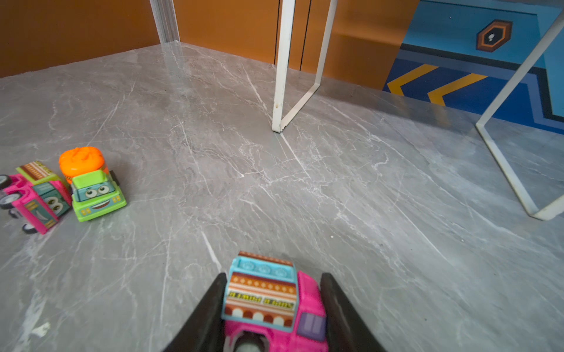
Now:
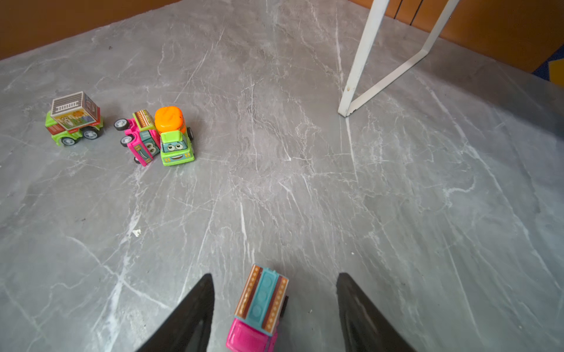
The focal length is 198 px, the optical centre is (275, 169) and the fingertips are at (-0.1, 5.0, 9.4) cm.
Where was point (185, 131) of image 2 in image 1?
[108, 173]
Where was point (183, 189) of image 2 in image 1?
[117, 243]
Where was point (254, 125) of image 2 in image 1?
[194, 155]
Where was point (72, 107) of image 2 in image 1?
out of view
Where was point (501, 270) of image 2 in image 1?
[431, 206]
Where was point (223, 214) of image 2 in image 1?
[183, 251]
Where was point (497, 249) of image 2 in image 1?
[422, 194]
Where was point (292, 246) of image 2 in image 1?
[275, 253]
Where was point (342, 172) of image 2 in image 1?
[295, 173]
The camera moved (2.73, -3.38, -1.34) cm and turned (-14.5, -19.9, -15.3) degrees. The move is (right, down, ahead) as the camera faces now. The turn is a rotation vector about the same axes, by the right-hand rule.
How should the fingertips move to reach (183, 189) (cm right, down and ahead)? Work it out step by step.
Same point in image 1: (117, 243)
Lens distortion: small
Without the rotation = (117, 243) rotated by (14.5, 19.9, 15.3) degrees = (206, 155)
Shift in y = 155 - 189 = -34 px
Pixels from centre = 155 - 169 = -14 px
Depth = (focal length * move down - pixels from centre * move ahead) / shift = (198 * (-3.38) - (-14) * (-1.34)) / (-34) = (-669.24 - 18.76) / (-34) = -688 / (-34) = 20.2 cm
Right of the camera ≈ -9.3 cm
Down from the camera ≈ 1.9 cm
From the fingertips = (right, down, depth) - fingertips = (-9.3, 1.9, 20.2) - (-0.1, 5.0, 9.4) = (-9.2, -3.1, 10.8) cm
Between the fingers? no
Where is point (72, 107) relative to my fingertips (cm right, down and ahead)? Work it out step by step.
Same point in image 1: out of view, so can't triangulate
Depth by eye ≈ 20.1 cm
Right of the camera ≈ -20.5 cm
Down from the camera ≈ -5.9 cm
From the fingertips = (right, down, depth) - fingertips = (-20.5, -5.9, 20.1) - (-0.1, 5.0, 9.4) = (-20.4, -10.9, 10.7) cm
Between the fingers? no
